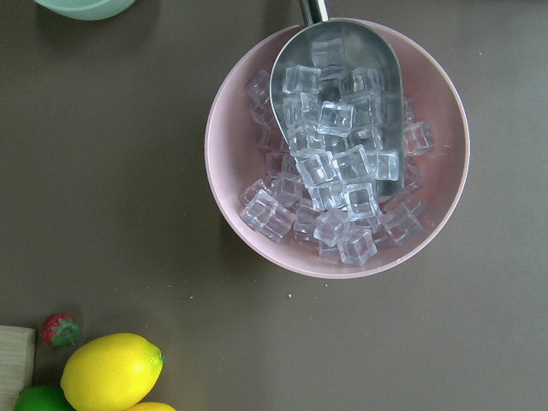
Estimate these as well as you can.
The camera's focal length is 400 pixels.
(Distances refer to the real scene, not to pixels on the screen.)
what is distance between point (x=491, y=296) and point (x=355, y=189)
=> approx 19.3 cm
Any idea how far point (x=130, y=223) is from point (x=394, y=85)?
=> ~28.3 cm
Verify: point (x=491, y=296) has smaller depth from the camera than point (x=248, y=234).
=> No.
